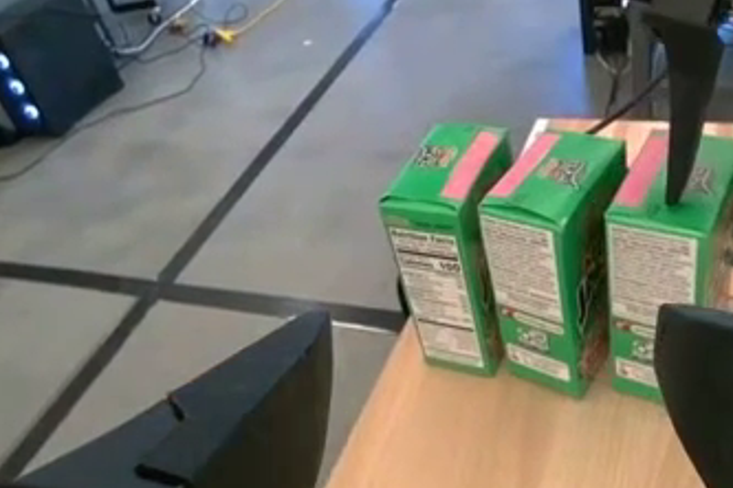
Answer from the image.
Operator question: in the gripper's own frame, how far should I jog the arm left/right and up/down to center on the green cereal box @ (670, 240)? right by 0.091 m, down by 0.054 m
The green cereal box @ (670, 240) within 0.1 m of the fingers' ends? no
